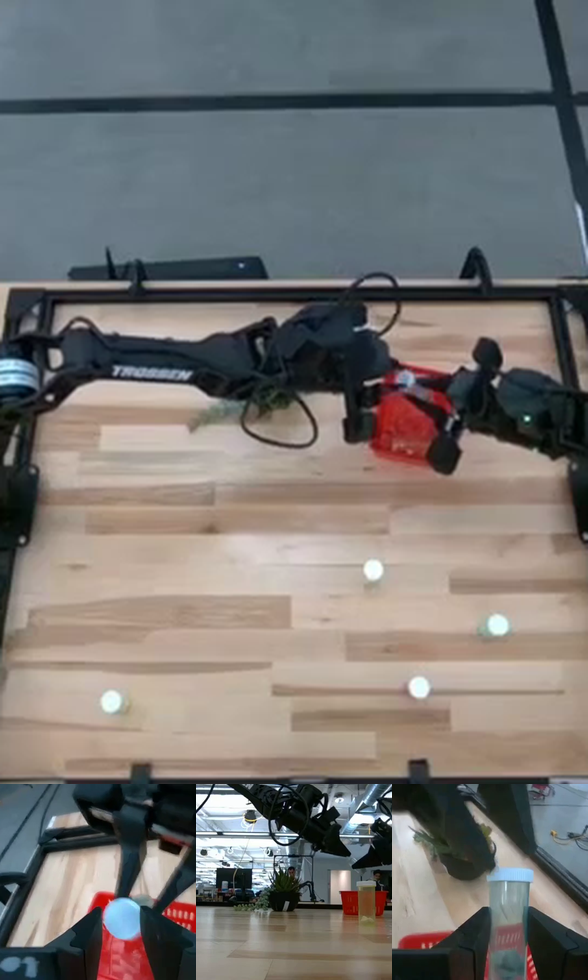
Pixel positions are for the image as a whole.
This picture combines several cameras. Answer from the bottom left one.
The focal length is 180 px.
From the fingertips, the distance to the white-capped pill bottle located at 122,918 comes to 0.9 centimetres.
